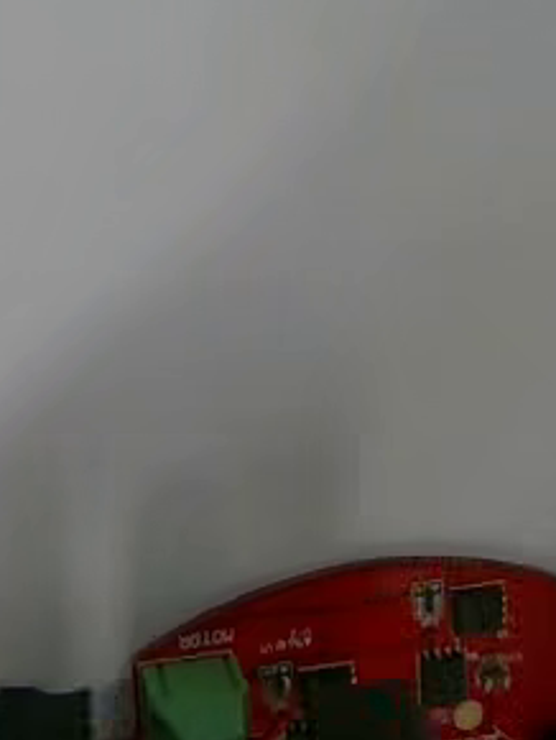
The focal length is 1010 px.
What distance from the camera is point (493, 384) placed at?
0.363 ft

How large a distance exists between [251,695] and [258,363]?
0.124 ft

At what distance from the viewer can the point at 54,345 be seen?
0.325ft

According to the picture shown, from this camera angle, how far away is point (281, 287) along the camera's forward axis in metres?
0.101

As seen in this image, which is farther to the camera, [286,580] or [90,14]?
[286,580]

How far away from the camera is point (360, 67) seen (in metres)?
0.095

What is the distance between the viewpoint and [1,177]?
0.301 feet

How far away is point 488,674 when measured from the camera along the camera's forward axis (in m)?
0.121

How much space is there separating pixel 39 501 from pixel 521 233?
0.187 ft

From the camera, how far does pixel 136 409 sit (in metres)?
0.103

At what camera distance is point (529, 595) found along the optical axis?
0.120 metres

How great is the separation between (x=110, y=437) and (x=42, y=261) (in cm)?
2.0

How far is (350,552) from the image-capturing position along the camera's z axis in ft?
0.378

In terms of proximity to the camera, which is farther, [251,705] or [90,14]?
[251,705]

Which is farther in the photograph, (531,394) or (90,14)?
(531,394)

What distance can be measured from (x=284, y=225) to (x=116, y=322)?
0.019 m

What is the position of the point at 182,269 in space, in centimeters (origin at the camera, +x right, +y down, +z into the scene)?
(-0.9, -1.0, 9.9)

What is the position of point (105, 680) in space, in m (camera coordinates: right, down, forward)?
(-0.019, 0.034, 0.115)

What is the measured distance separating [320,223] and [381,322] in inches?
0.51

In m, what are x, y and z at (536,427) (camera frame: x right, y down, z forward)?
(0.028, 0.006, 0.114)
